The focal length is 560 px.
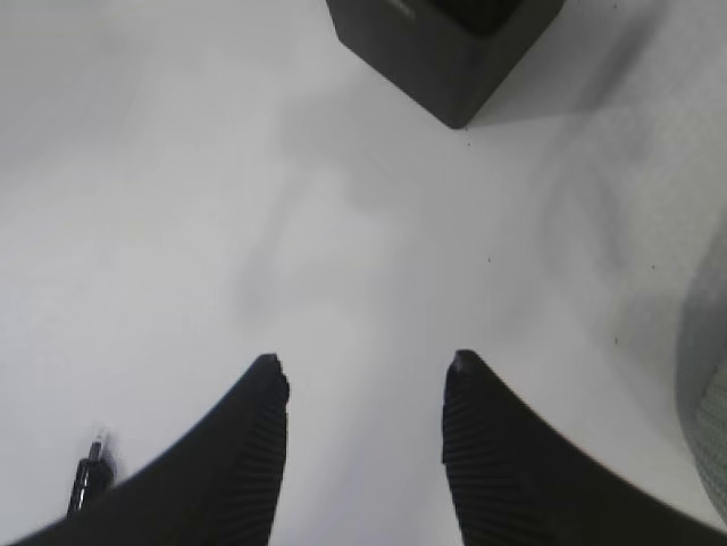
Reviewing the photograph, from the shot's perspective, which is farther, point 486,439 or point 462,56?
point 462,56

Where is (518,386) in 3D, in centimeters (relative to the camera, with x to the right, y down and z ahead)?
(6.6, 5.9, 24.4)

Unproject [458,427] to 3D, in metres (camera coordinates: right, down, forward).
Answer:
(0.017, 0.033, 0.104)

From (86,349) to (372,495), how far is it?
0.489ft

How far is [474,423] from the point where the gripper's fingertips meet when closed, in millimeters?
34

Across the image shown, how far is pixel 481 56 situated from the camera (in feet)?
0.538

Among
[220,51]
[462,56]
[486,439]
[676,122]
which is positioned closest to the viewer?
[486,439]

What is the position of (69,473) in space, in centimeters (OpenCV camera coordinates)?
(-13.9, 10.4, 26.3)

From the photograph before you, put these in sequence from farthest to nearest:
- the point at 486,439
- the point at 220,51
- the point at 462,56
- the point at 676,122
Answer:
the point at 220,51 → the point at 676,122 → the point at 462,56 → the point at 486,439

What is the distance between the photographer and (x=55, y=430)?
266mm

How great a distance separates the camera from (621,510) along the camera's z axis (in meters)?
0.065

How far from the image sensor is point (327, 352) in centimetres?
25.3

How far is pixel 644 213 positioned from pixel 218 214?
7.48 inches

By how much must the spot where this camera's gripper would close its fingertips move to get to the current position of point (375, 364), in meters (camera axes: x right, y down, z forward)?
(0.005, 0.025, 0.130)

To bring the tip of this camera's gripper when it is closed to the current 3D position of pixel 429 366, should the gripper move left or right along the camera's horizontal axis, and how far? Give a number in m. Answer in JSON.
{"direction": "right", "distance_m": 0.030}

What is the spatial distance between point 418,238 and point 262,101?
0.097m

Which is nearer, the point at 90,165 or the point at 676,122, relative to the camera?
the point at 676,122

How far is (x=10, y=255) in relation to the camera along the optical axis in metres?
0.272

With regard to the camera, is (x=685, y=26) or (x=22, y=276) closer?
(x=685, y=26)

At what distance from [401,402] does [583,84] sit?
16.1 cm

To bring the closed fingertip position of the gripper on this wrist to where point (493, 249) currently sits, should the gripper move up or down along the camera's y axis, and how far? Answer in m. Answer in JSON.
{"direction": "up", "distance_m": 0.026}

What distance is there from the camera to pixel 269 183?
0.260m

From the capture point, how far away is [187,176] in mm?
264

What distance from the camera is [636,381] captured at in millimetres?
239

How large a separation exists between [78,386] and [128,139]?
119 mm

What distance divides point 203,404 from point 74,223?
10.7 cm

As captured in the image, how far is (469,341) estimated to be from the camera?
24.7 cm
